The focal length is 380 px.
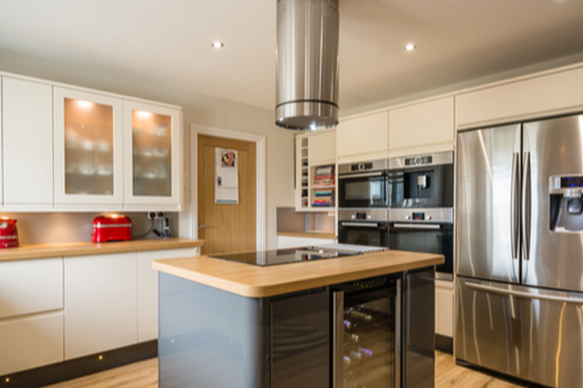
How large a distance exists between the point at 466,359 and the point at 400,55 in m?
2.34

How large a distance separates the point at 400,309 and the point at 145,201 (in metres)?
2.22

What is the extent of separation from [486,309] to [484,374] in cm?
47

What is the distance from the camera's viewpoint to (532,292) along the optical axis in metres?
2.44

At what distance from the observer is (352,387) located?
1.64m

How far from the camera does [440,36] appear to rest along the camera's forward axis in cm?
259

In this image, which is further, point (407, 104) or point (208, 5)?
point (407, 104)

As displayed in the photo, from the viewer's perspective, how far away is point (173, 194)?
3.29 metres

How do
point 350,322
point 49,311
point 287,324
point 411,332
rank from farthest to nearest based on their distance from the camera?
point 49,311, point 411,332, point 350,322, point 287,324

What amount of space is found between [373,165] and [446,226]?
90 cm

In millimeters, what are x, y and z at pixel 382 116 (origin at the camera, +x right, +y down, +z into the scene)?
(828, -706, 3466)

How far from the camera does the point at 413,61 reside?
3051 millimetres

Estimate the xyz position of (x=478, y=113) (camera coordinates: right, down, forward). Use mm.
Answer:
(1389, -594, 2829)

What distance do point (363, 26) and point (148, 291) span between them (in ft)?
8.09

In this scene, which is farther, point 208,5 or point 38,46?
point 38,46

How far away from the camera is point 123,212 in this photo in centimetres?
339

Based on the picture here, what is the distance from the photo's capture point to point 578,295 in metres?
2.27

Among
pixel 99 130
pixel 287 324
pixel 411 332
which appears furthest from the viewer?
pixel 99 130

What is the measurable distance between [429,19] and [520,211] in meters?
1.37

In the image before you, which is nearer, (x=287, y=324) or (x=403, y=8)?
(x=287, y=324)

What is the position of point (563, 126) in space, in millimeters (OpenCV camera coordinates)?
(1681, -412, 2352)

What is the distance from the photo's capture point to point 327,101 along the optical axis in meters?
1.94

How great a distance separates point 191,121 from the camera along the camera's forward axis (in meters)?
3.81
